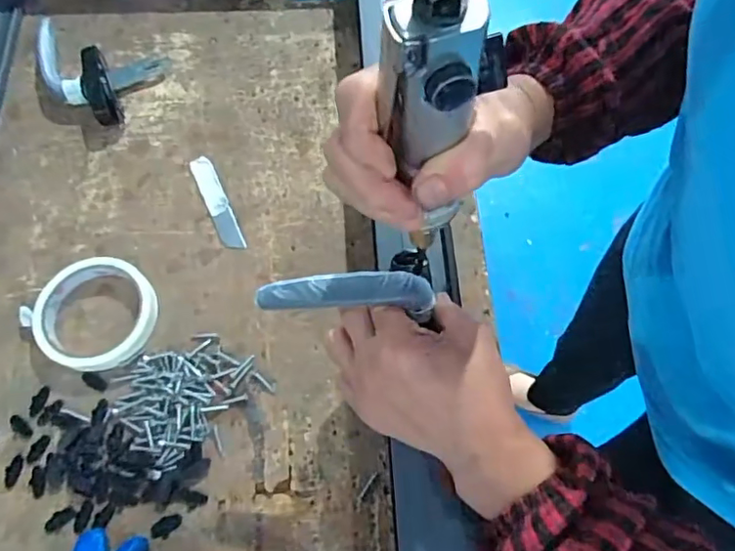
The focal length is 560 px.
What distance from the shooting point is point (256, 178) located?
0.530 m

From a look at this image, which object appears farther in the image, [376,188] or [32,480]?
[32,480]

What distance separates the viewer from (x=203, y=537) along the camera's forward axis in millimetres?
411

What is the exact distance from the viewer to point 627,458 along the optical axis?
0.687 meters

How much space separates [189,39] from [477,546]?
0.550m

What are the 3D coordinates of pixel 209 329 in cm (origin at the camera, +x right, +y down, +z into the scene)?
(-13.3, 4.6, 47.2)

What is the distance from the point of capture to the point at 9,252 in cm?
49.5

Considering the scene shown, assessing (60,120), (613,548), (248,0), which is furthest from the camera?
(248,0)

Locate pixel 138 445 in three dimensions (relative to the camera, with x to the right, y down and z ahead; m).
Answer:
(-0.176, 0.130, 0.431)

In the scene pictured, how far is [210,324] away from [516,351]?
0.960m

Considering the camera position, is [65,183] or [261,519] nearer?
[261,519]

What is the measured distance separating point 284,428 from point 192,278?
0.505ft

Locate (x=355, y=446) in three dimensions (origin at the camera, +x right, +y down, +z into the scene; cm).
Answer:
(-1.0, 13.4, 43.9)

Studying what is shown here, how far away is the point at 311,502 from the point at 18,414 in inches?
9.49

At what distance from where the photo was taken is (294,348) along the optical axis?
46.9cm

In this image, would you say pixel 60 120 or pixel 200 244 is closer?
pixel 200 244

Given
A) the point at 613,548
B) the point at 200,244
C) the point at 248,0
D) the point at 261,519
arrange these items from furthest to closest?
the point at 248,0 > the point at 200,244 > the point at 261,519 > the point at 613,548

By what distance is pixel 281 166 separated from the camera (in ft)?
1.761

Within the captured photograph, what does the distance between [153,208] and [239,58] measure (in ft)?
0.627

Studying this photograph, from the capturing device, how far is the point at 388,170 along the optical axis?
265 mm

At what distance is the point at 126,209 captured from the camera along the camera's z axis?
51.6cm

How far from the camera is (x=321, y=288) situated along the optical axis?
0.353 metres

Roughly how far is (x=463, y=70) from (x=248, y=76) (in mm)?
408
